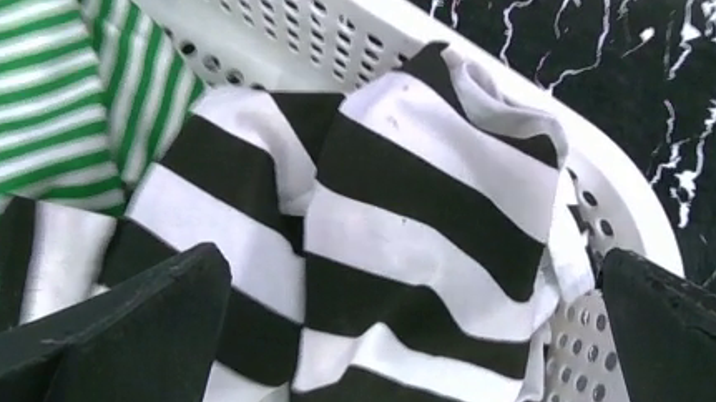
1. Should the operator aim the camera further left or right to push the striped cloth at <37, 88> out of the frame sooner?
Right.
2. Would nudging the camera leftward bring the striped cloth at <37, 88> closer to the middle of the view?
Yes.
